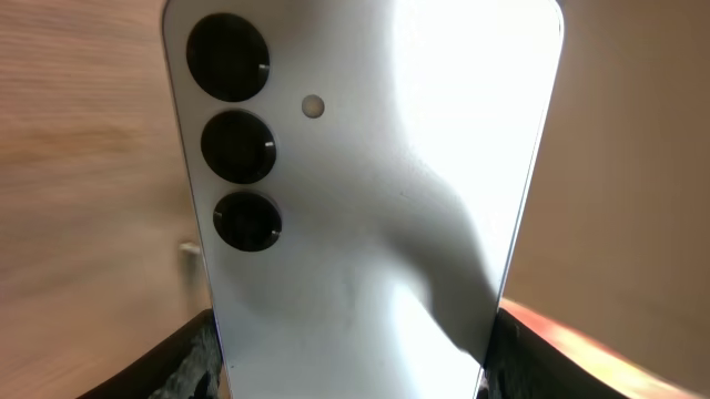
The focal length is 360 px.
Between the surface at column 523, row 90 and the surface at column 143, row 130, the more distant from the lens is the surface at column 143, row 130.
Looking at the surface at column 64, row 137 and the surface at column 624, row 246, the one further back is the surface at column 624, row 246.
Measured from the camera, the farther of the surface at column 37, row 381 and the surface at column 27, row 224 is the surface at column 37, row 381.
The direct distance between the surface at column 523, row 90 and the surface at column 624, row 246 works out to 83.0 cm.
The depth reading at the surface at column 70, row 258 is 18.7 cm.
